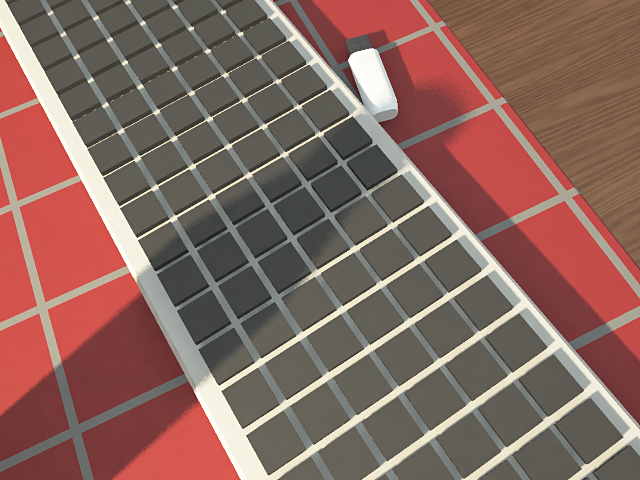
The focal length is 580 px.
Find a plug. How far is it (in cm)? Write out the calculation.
Pixel: (371, 79)
Opposite edges: (356, 84), (385, 73)
Apparent size = √((385 − 356)² + (84 − 73)²) = 31 px
Actual size ≈ 1.5 cm
Depth = focal length × actual size / apparent size = 580 × 1.5 / 31 = 28.1 cm
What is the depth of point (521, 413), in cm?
20.6
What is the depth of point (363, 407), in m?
0.211
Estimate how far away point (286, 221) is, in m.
0.245
